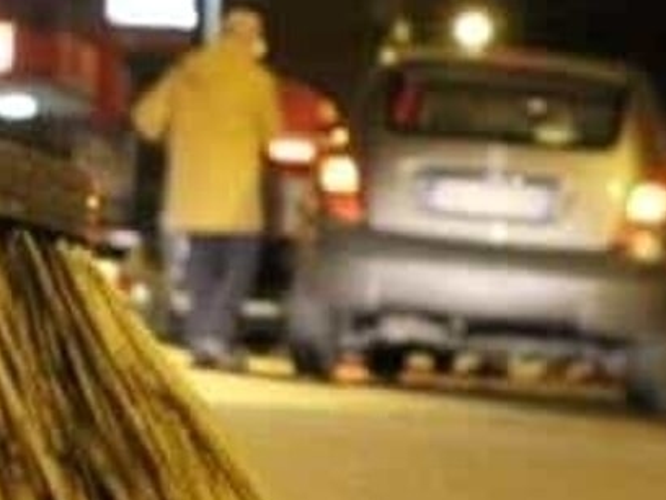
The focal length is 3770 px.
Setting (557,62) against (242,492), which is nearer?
(242,492)

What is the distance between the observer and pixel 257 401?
41.8ft

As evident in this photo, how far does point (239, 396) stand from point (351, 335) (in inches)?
110

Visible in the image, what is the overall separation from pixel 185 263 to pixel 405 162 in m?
1.33

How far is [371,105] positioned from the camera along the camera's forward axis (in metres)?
16.3

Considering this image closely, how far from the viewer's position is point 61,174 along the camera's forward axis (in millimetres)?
3616

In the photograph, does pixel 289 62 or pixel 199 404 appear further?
pixel 289 62

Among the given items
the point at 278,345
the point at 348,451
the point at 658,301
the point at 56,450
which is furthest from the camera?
the point at 278,345

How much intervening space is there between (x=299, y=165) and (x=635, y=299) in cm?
315

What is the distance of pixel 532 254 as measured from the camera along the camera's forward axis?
15.8 m

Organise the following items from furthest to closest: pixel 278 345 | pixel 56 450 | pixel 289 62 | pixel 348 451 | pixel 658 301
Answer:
1. pixel 289 62
2. pixel 278 345
3. pixel 658 301
4. pixel 348 451
5. pixel 56 450

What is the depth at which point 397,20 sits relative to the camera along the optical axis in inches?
2312

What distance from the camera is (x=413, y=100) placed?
53.4 ft

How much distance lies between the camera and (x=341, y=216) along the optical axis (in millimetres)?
15897

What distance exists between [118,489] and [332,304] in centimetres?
1238

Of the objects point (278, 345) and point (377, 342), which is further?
point (278, 345)

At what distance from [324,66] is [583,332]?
46.3m

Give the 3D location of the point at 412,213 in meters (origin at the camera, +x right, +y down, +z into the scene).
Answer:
(0.33, -0.15, 15.86)

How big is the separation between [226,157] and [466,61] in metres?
1.14

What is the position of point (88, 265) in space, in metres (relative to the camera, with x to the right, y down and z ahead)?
(-0.23, 0.02, 3.63)

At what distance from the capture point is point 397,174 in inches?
626

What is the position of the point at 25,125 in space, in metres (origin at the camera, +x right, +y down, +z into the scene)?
(-2.02, -0.82, 24.67)

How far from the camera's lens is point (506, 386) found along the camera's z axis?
18650 millimetres
